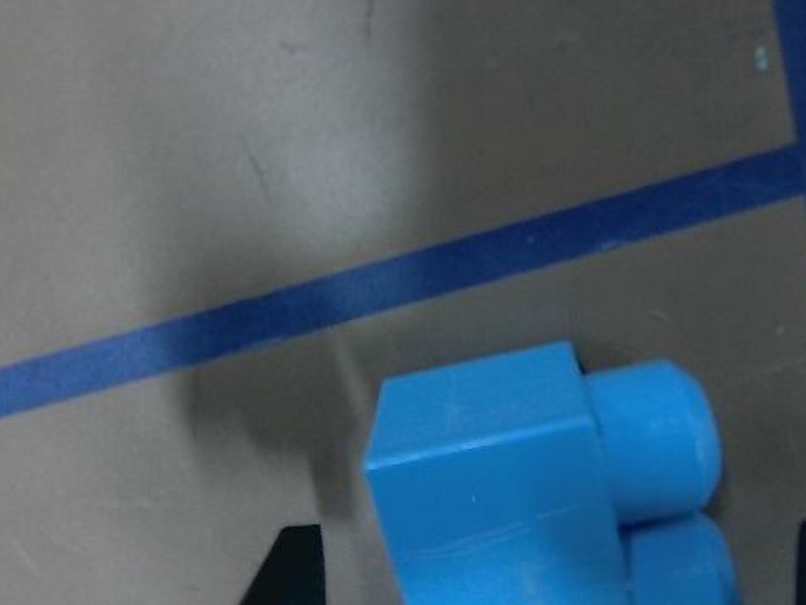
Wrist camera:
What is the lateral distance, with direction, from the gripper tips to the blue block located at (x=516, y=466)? 0.010 meters left
